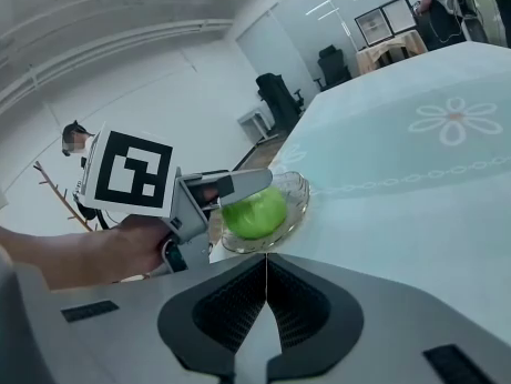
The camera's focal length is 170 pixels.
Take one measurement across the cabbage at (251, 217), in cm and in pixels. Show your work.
Physical size ≈ 8.5 cm
Edge pixels: (227, 228), (286, 204)
Size in the image = √((286 − 227)² + (228 − 204)²) = 64 px
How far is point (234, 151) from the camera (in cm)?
311.7
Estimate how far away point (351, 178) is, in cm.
22.4
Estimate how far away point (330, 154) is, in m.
0.305
